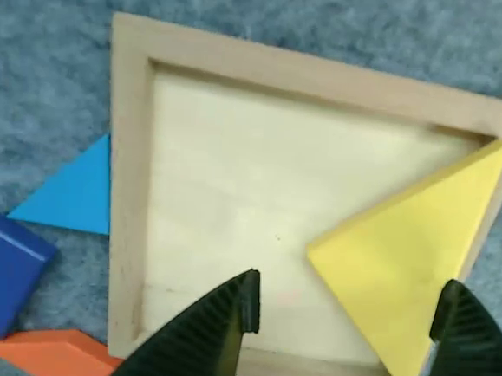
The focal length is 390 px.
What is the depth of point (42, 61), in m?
0.118
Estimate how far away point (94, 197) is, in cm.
12.6
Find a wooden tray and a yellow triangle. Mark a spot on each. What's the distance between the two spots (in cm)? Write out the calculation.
Wooden tray: pixel (131, 172), depth: about 12.2 cm
Yellow triangle: pixel (415, 260), depth: about 13.0 cm
Gap in the image plane: about 9.6 cm
Depth gap = 13.0 - 12.2 = 0.8 cm
Straight-line distance = sqrt(gap in the image plane^2 + depth gap^2) = sqrt(9.6^2 + 0.8^2) = 9.6 cm
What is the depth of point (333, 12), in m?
0.110
